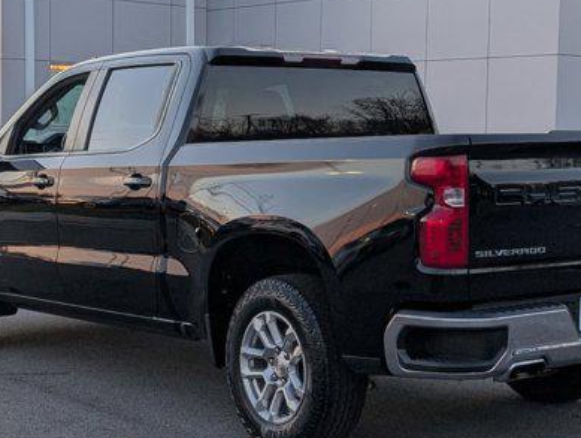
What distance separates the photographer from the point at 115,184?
22.6ft

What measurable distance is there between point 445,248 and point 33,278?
11.1ft

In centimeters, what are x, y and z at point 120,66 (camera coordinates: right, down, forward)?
(-101, -90, 726)

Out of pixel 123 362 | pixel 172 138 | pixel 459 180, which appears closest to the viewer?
pixel 459 180

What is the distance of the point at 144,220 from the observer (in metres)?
6.69

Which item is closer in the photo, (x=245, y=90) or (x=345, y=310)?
(x=345, y=310)

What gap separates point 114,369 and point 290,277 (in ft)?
7.69

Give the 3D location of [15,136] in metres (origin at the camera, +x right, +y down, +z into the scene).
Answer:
(-1.78, -0.53, 7.99)

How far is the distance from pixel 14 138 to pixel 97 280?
1.46 m

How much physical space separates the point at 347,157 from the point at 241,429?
65.5 inches

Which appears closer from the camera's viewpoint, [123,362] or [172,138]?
[172,138]

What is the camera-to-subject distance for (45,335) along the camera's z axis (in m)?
9.07

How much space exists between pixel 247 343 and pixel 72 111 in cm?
231

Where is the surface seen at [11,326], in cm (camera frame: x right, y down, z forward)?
(-214, 82, 945)

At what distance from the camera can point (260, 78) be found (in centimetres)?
686

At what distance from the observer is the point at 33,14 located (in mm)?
26106

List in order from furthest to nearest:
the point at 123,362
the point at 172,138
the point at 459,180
the point at 123,362 → the point at 172,138 → the point at 459,180

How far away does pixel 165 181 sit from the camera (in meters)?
6.54

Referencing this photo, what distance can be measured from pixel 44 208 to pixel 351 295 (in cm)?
274

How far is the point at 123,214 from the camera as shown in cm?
683

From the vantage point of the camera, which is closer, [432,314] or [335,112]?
[432,314]

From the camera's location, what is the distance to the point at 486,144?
16.9 feet

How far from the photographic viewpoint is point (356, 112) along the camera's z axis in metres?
7.15
